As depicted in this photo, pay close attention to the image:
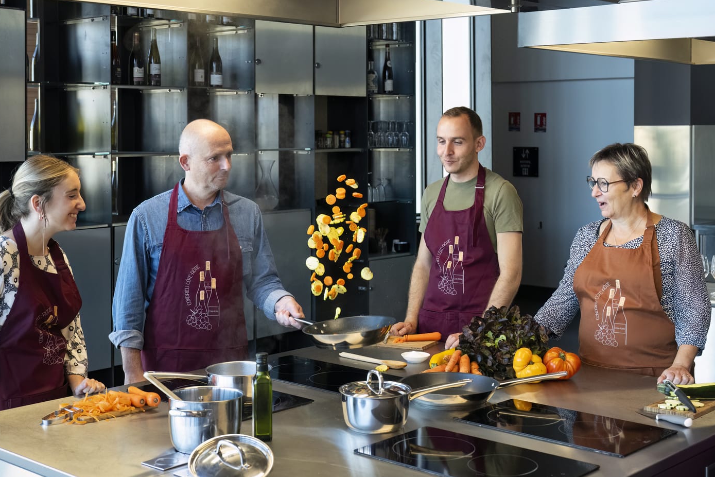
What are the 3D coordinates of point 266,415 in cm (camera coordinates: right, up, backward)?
(-22, -42, -225)

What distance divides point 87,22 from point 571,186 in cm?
657

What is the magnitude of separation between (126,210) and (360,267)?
6.45 feet

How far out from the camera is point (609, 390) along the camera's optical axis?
2.74 metres

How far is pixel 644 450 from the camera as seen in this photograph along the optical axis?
7.17ft

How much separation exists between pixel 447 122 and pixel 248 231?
3.00ft

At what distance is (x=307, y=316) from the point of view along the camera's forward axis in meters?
6.38

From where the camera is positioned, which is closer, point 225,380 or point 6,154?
point 225,380

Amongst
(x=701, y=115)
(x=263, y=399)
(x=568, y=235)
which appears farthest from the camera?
(x=568, y=235)

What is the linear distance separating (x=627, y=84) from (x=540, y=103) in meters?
1.06

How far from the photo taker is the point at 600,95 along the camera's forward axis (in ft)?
33.6

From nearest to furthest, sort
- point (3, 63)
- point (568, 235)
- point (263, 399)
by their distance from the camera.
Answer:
point (263, 399) < point (3, 63) < point (568, 235)

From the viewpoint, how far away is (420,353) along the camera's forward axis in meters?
3.02

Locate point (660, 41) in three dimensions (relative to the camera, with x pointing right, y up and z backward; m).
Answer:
(1.23, 0.80, -3.73)

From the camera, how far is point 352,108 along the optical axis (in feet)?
22.4

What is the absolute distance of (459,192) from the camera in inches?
153

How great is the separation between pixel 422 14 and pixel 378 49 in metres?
4.52

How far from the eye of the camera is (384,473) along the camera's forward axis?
2.02 m

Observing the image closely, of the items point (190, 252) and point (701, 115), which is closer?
point (190, 252)

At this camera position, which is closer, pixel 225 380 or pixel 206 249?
pixel 225 380

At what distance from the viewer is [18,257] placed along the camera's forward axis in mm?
2854

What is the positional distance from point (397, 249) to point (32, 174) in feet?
14.8

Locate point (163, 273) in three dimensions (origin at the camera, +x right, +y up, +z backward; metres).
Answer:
(-0.70, -0.12, -3.36)
